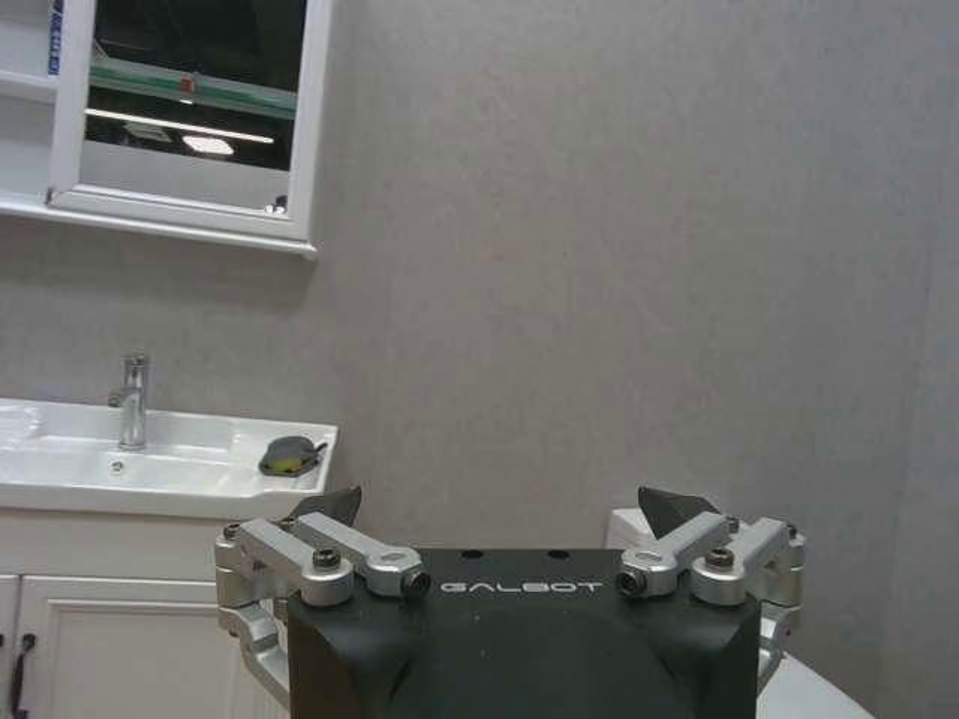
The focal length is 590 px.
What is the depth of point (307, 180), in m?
1.18
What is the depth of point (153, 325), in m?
1.25
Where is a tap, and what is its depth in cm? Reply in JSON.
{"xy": [128, 397], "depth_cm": 115.3}
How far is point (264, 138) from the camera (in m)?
1.18
